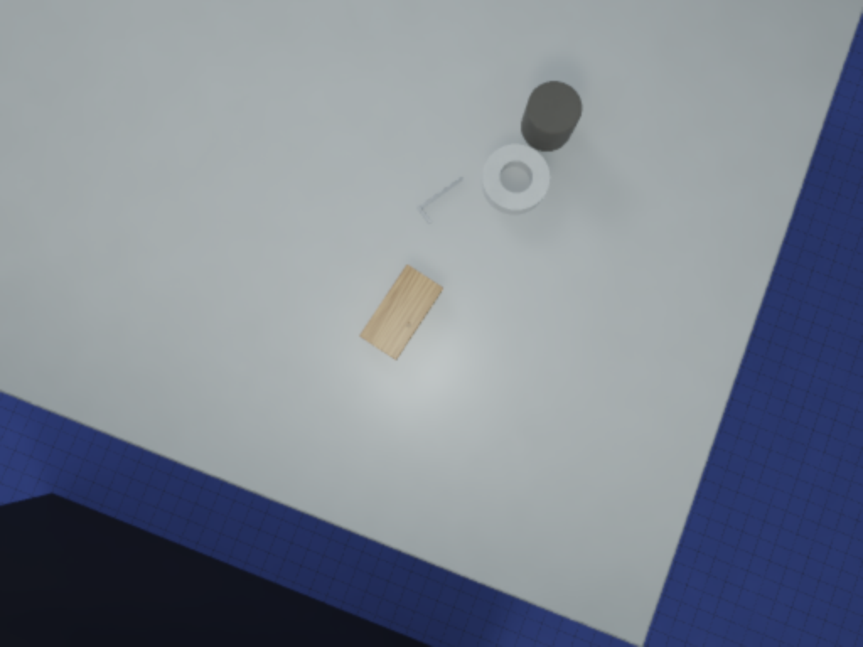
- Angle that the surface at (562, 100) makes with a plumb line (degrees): 90
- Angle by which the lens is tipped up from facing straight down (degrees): 6
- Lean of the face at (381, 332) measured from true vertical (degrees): 90
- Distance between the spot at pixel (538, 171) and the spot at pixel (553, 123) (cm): 4.8
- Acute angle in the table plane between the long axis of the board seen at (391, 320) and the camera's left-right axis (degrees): 57
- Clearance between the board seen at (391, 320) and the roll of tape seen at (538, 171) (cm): 9.5
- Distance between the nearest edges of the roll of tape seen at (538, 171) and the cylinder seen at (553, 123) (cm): 0.7
